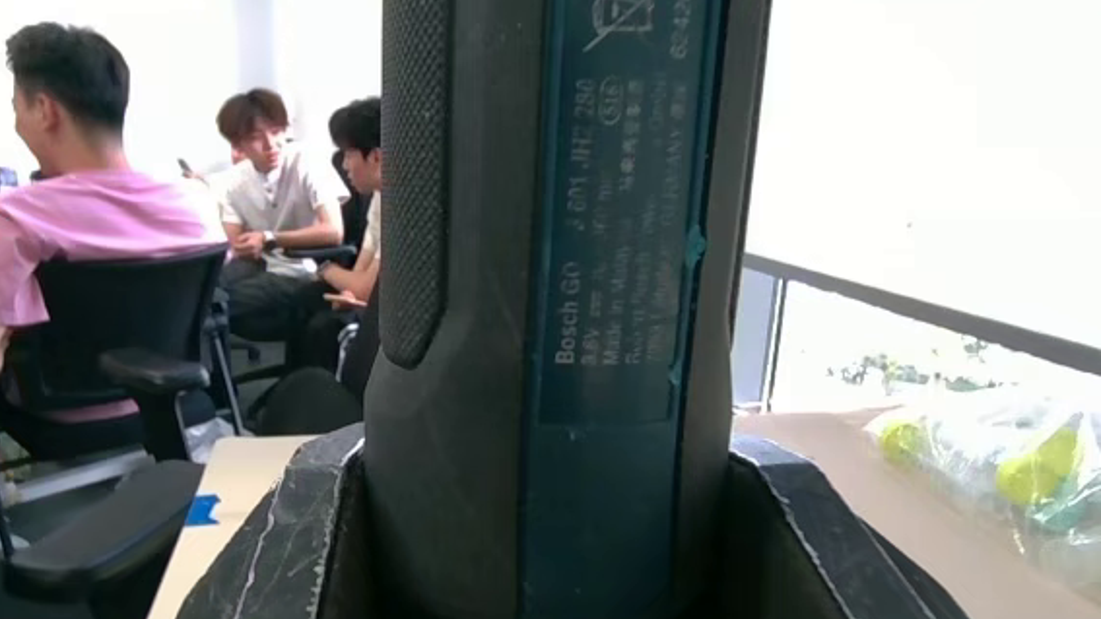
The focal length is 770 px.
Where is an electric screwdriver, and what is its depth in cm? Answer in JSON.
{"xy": [577, 43], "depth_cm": 5.8}
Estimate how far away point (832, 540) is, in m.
0.065
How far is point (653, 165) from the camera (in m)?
0.061
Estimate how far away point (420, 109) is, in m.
0.063
